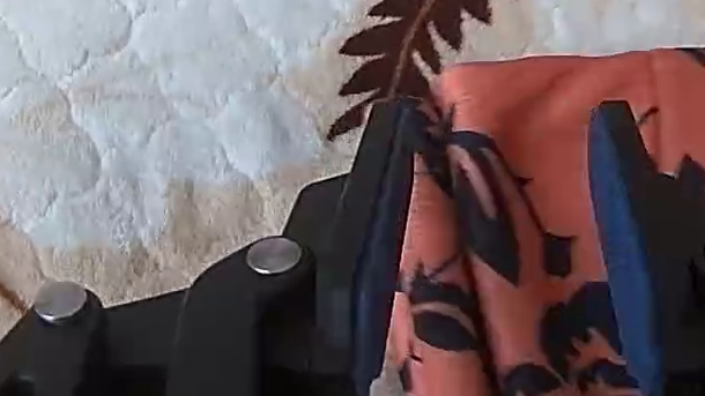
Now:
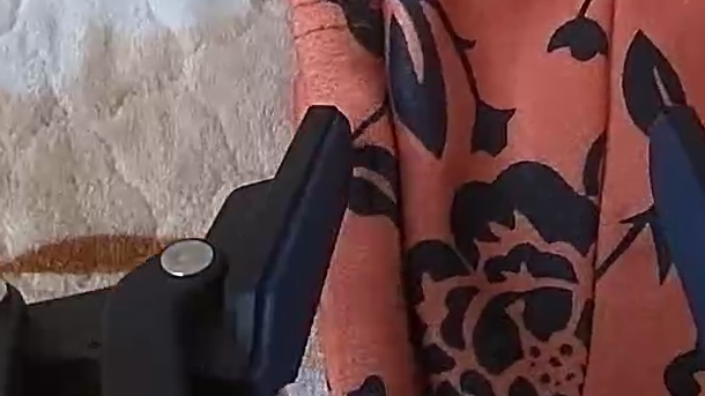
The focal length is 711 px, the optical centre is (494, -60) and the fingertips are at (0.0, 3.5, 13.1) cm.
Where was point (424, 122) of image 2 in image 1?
[497, 256]
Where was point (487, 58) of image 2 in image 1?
[545, 191]
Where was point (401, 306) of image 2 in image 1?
out of view
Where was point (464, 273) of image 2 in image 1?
[556, 388]
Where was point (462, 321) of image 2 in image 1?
out of view
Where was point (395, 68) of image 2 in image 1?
[465, 209]
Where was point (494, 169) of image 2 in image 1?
[566, 291]
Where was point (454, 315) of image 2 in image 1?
out of view
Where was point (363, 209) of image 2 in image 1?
[450, 345]
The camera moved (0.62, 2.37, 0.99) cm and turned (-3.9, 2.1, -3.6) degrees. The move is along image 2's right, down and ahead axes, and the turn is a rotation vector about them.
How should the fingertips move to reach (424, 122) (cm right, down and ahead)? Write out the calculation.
Match in image 1: (497, 256)
Lens distortion: too large to triangulate
Estimated depth: about 13.0 cm
Right of the camera = (x - centre x) * depth / focal length = (424 - 494) * 13.0 / 711 = -1.3 cm
Down from the camera = (y - centre y) * depth / focal length = (122 - (-60)) * 13.0 / 711 = 3.3 cm
From the fingertips = (right, down, depth) - fingertips = (-1.3, 3.3, 13.0) - (0.0, 3.5, 13.1) = (-1.3, -0.2, -0.1) cm
Between the fingers? yes
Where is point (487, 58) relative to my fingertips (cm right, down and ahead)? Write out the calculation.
Match in image 1: (545, 191)
Lens distortion: too large to triangulate
Estimated depth: about 14.2 cm
Right of the camera = (x - centre x) * depth / focal length = (487 - 494) * 14.2 / 711 = -0.1 cm
Down from the camera = (y - centre y) * depth / focal length = (58 - (-60)) * 14.2 / 711 = 2.4 cm
From the fingertips = (right, down, depth) - fingertips = (-0.1, 2.4, 14.2) - (0.0, 3.5, 13.1) = (-0.1, -1.1, 1.1) cm
Between the fingers? maybe
